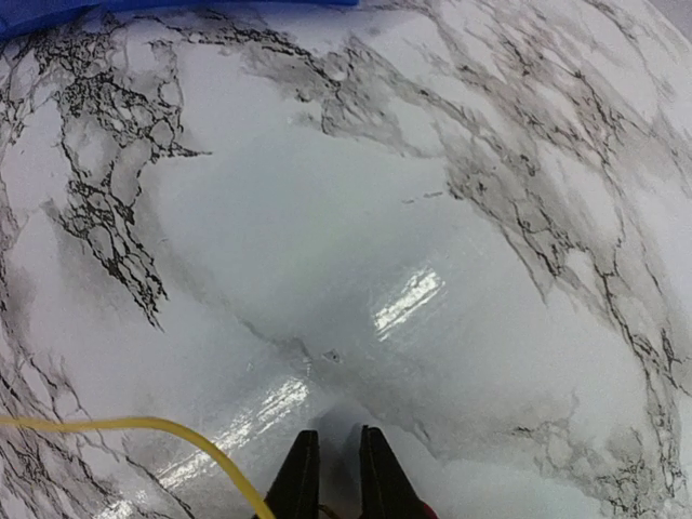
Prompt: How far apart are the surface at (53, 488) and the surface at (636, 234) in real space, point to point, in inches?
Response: They're about 9.2 inches apart.

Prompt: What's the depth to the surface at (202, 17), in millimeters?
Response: Close to 132 millimeters.

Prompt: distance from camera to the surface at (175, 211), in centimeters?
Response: 11.2 centimeters from the camera.

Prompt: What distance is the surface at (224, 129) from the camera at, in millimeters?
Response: About 118 millimeters from the camera.

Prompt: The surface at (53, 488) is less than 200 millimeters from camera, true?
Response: yep

